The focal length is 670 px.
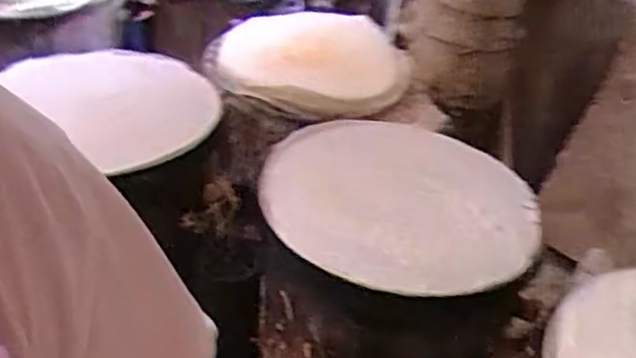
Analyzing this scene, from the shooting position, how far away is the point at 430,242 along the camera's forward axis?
844 millimetres

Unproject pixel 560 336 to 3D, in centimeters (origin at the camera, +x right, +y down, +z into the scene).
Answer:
(25.1, 16.3, 69.8)

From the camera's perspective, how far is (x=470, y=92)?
5.874 ft

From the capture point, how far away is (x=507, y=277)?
0.799m

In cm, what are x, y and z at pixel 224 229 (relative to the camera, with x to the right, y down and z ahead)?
(-14.7, 7.9, 105.1)

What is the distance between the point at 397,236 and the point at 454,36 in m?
1.006

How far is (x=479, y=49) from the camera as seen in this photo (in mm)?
1703

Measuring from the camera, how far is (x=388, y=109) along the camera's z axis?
4.190 feet

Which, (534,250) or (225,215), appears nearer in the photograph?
(534,250)

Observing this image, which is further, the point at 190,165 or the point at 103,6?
the point at 103,6

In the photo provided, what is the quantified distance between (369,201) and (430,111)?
0.454m

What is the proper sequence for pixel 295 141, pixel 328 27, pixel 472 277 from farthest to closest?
pixel 328 27, pixel 295 141, pixel 472 277

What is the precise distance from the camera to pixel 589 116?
1.761 meters

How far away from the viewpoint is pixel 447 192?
3.045 feet

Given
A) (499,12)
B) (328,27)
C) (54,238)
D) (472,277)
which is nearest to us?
(54,238)

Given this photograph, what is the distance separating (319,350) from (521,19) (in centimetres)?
107.4

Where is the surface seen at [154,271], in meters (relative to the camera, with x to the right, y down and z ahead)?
(-0.074, 0.041, 0.303)

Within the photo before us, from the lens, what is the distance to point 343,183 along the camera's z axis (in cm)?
90.8

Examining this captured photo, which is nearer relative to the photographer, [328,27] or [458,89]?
[328,27]

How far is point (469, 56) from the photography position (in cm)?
170.9

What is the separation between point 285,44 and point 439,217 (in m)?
0.700

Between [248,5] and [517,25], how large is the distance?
656 mm

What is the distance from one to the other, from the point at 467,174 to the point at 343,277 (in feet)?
0.938
